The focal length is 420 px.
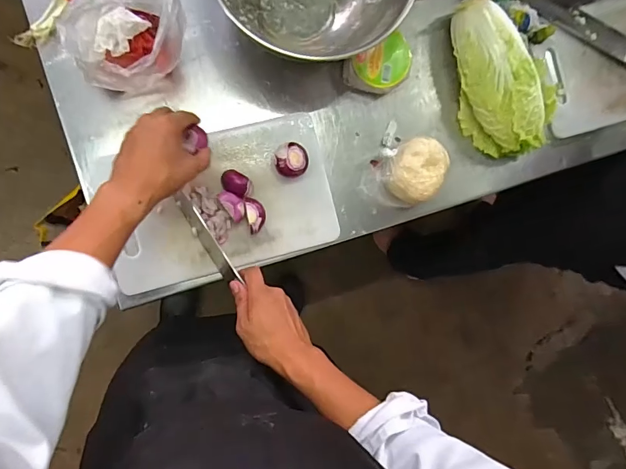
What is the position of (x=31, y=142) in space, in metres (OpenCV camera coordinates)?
(-0.975, -0.321, 1.353)

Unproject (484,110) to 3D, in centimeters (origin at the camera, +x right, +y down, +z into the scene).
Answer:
(25.4, -18.6, 65.1)

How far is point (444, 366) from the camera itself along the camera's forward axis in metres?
1.550

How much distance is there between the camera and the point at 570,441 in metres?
1.714

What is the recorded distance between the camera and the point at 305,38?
25.02 inches

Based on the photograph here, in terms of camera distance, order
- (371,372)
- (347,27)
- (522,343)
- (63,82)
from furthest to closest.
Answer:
1. (522,343)
2. (371,372)
3. (347,27)
4. (63,82)

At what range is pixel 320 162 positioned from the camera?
628 millimetres

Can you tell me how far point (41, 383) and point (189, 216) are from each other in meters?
0.318

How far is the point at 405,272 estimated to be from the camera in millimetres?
1474

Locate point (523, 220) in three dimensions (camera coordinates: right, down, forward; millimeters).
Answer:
(442, -29, 932)

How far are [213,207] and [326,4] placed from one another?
36.3cm

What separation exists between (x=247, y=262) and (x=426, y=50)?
1.451 ft

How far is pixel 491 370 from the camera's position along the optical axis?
161.6 cm

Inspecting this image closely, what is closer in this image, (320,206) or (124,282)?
(124,282)

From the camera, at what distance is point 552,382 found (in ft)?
5.552

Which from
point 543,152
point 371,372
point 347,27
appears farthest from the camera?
point 371,372

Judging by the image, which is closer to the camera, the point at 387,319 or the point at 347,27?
the point at 347,27

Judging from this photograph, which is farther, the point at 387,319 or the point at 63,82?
the point at 387,319

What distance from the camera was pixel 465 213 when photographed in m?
1.440

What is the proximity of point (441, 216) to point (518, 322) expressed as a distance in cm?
52.8

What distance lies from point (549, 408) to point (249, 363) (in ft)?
5.218

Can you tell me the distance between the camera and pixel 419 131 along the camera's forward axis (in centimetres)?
67.0

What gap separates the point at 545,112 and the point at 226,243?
1.739 ft
